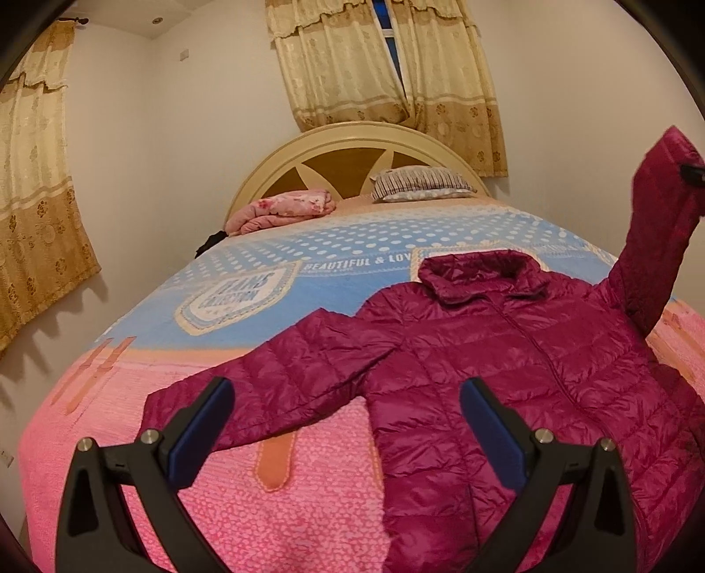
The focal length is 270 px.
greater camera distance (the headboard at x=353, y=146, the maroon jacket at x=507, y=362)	the headboard
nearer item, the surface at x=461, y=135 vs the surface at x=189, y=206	the surface at x=461, y=135
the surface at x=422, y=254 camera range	0.65 m
